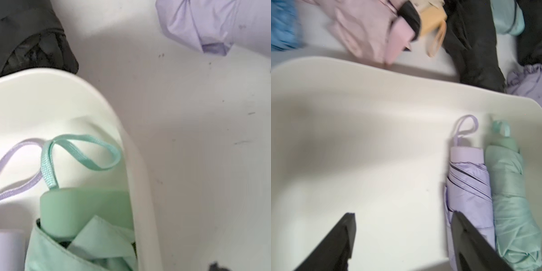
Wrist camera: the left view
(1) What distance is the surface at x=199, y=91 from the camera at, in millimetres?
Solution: Roughly 220 millimetres.
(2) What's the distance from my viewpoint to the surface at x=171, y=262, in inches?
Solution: Somewhere near 8.1 inches.
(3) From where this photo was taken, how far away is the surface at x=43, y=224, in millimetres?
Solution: That's 172 millimetres.
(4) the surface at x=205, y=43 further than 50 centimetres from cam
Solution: nope
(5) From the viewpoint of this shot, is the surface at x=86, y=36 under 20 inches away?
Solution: yep
